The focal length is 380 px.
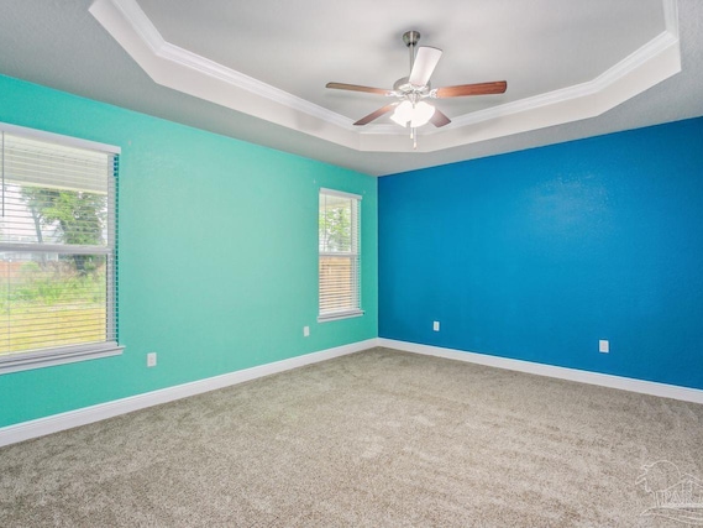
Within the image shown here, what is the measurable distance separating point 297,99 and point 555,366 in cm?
387

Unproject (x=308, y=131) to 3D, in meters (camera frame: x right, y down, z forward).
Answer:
(-0.43, -1.31, 3.79)

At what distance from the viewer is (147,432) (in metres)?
2.77

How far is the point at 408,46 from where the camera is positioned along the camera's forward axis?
2690 millimetres

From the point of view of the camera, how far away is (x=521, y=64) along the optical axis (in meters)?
3.02

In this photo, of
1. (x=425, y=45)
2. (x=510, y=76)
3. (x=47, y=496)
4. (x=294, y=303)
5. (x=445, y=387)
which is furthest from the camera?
(x=294, y=303)

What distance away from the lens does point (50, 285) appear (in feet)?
9.26

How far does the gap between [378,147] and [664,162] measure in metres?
2.78

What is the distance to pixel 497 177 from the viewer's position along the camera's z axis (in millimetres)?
4651

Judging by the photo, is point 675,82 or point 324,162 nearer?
point 675,82

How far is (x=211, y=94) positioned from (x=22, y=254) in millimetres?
1795

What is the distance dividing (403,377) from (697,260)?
2.92m

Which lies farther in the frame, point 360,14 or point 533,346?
point 533,346

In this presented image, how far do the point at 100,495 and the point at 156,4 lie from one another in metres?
2.77

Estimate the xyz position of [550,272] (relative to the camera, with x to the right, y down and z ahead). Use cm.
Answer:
(221, 10, 427)

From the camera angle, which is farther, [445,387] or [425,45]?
[445,387]

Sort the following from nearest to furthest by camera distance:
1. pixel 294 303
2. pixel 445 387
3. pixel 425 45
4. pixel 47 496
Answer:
pixel 47 496, pixel 425 45, pixel 445 387, pixel 294 303

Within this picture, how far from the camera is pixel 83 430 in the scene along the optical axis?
110 inches

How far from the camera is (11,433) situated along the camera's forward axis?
2.58 m

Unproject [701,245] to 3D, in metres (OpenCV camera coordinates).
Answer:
(3.12, -0.17, 3.42)

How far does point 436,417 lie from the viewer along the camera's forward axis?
10.0ft

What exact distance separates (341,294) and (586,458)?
338 cm

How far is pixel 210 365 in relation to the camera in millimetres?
3734
